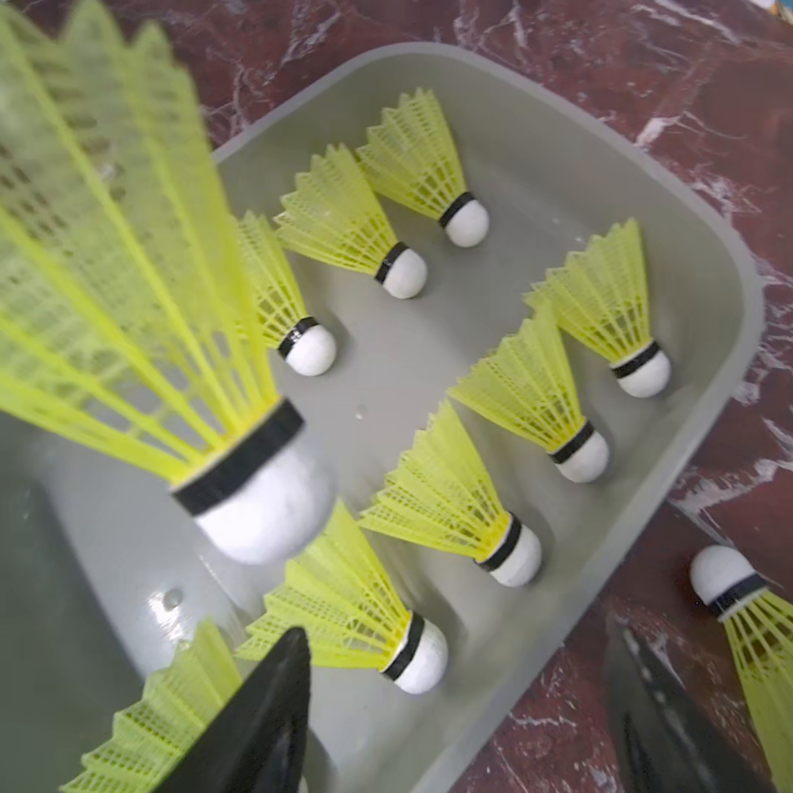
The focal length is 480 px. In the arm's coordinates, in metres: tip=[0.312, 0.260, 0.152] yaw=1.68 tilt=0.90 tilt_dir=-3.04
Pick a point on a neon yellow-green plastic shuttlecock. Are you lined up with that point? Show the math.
Neon yellow-green plastic shuttlecock: at (336, 597)
Spot straight below the gripper: (453, 632)
Gap right in the picture ≈ -0.045 m
Gap up in the picture ≈ 0.012 m
Picture right, in the arm's axes = (cos(yaw), sin(yaw)) = (cos(1.68), sin(1.68)) = (-0.109, 0.994)
Picture up, in the arm's axes = (-sin(yaw), cos(yaw)) = (-0.994, -0.109)
Move = gap right × picture right + gap up × picture up = -0.045 × (-0.109, 0.994) + 0.012 × (-0.994, -0.109) = (-0.007, -0.046) m
Goal = tip + move = (0.312, 0.260) + (-0.007, -0.046) = (0.305, 0.214) m
Distance to move = √((-0.007)² + (-0.046)²) = 0.047 m
Lined up (within 0.02 m)? 0.047 ≥ 0.02, so no
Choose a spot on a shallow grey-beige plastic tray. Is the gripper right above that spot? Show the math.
Shallow grey-beige plastic tray: at (32, 567)
Spot straight below the gripper: (453, 632)
Gap right in the picture ≈ -0.199 m
Gap up in the picture ≈ 0.024 m
Picture right, in the arm's axes = (cos(yaw), sin(yaw)) = (cos(1.68), sin(1.68)) = (-0.109, 0.994)
Picture up, in the arm's axes = (-sin(yaw), cos(yaw)) = (-0.994, -0.109)
Move = gap right × picture right + gap up × picture up = -0.199 × (-0.109, 0.994) + 0.024 × (-0.994, -0.109) = (-0.002, -0.200) m
Goal = tip + move = (0.312, 0.260) + (-0.002, -0.200) = (0.310, 0.060) m
Distance to move = √((-0.002)² + (-0.200)²) = 0.200 m
Lined up (within 0.02 m)? 0.200 ≥ 0.02, so no
